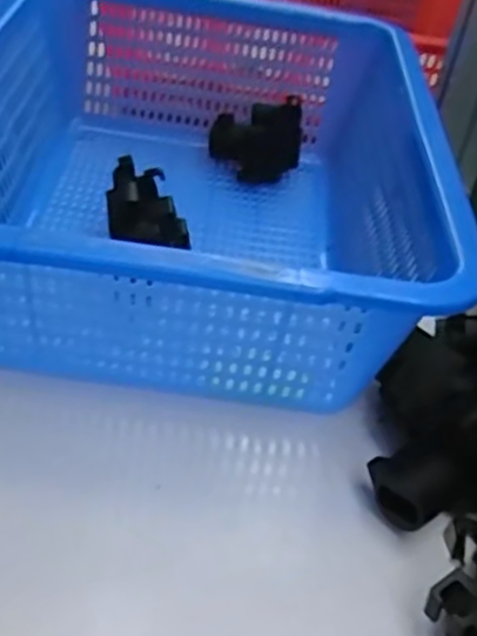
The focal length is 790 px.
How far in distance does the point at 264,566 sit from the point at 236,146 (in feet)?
1.24

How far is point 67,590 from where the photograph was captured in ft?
1.12

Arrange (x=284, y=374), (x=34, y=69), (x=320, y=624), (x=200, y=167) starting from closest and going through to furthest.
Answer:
(x=320, y=624) < (x=284, y=374) < (x=34, y=69) < (x=200, y=167)

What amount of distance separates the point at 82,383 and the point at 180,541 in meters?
0.11

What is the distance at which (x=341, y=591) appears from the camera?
0.36 meters

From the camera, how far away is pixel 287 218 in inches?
23.68

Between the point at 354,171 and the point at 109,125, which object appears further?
the point at 109,125

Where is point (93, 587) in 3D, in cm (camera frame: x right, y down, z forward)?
(-6.5, 12.1, 34.6)

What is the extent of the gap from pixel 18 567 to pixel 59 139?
1.276 ft

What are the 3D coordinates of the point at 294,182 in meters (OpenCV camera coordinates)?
(0.044, -0.108, 0.642)

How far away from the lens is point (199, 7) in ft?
2.16

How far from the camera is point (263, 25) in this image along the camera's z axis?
2.143ft

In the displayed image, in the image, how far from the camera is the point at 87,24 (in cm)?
65.0

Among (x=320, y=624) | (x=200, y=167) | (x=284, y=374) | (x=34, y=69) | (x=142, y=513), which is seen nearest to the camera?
(x=320, y=624)

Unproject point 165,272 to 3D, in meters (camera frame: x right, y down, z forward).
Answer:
(-0.032, -0.020, 0.341)

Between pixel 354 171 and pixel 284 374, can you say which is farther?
pixel 354 171

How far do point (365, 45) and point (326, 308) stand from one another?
0.34 metres

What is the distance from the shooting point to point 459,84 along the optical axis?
1.902ft

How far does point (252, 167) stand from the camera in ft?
2.12

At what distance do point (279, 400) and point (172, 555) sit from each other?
0.362 feet

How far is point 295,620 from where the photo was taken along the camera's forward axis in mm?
346

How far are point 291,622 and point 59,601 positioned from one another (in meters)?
0.10

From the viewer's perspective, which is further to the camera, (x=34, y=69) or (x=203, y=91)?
(x=203, y=91)
